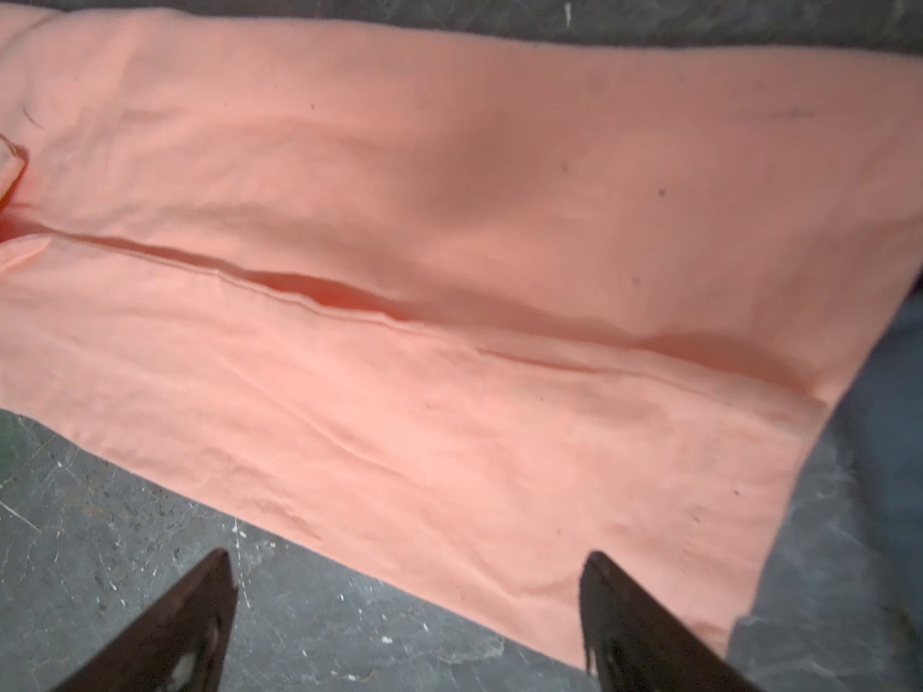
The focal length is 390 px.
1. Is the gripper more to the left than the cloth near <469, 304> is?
Yes.
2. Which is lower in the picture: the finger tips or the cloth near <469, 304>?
The finger tips.
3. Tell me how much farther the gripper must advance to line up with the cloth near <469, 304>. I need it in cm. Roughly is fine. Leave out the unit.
8
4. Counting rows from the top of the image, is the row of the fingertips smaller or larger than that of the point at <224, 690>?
Smaller.
